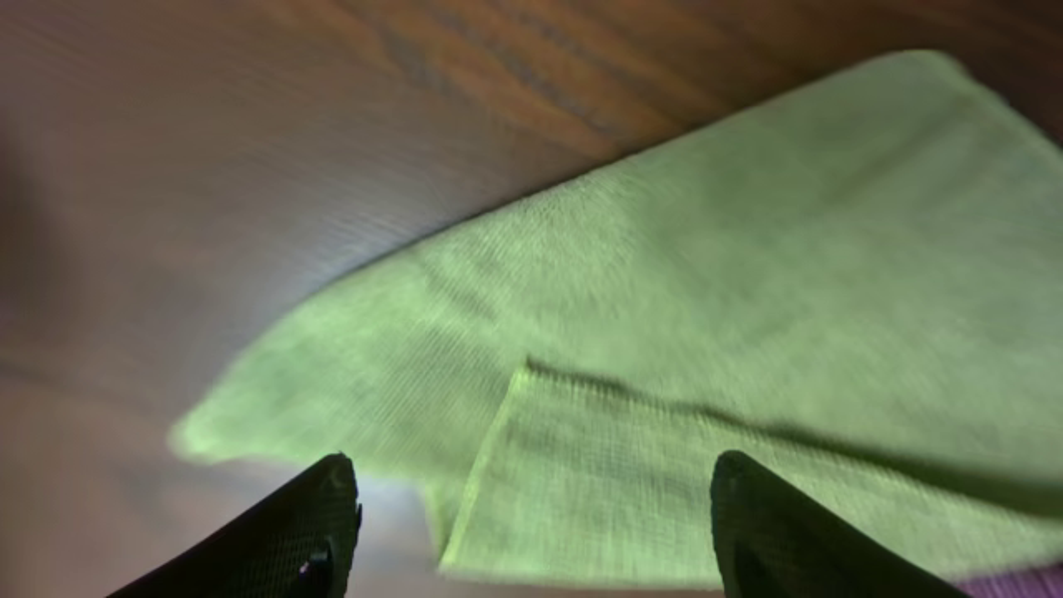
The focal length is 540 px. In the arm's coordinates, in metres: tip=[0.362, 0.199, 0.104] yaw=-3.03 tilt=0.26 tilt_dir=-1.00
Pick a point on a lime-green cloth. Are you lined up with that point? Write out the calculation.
Lime-green cloth: pixel (773, 293)
Spot straight below the gripper: (563, 331)
Offset right in the picture: about 0.075 m
Offset up in the picture: about 0.017 m
Picture right, in the arm's axes = (cos(yaw), sin(yaw)) = (cos(-3.03), sin(-3.03)) = (-0.994, -0.111)
Picture up, in the arm's axes = (-sin(yaw), cos(yaw)) = (0.111, -0.994)
Move = offset right * picture right + offset up * picture up = 0.075 * (-0.994, -0.111) + 0.017 * (0.111, -0.994) = (-0.073, -0.025) m
Goal = tip + move = (0.362, 0.199) + (-0.073, -0.025) = (0.289, 0.174) m
Length of the move = sqrt((-0.073)^2 + (-0.025)^2) = 0.077 m
Lined up (within 0.02 m)? 0.077 >= 0.02, so no
